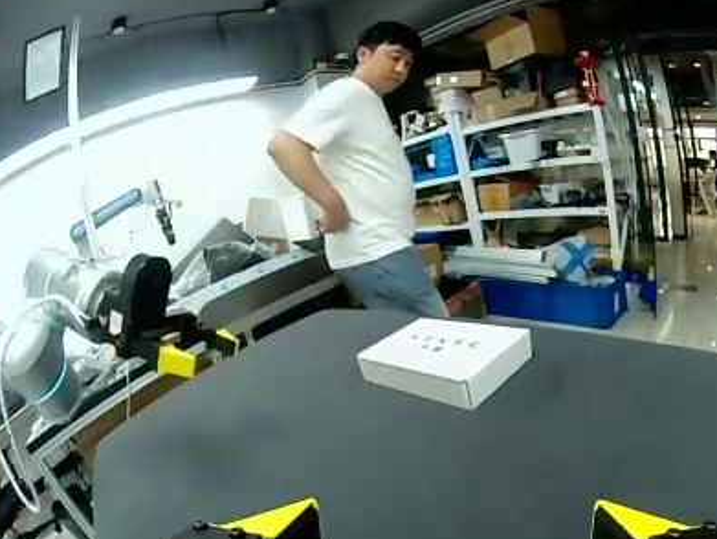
Which has the lower depth value, the spot at <620, 231> or the box at <444, 360>? Reply in plain English.
Going with the box at <444, 360>.
I need the actual distance from the spot at <314, 83> to the box at <444, 360>, not the on-screen one. Report lengths in metres. Reply in plain English.
About 3.86 m, straight-line.
Say how far the spot at <488, 87> is from the spot at <226, 134>. Report lengths in metres. Reply in plain English.
My estimate is 2.31 m.
Which one is deeper in the image, the spot at <186, 444> or the spot at <314, 83>? Reply in plain English.
The spot at <314, 83> is the farther one.
How far is the spot at <488, 87> from where the picture was taken in metres? Reply in plain English.
It's 2.56 m away.
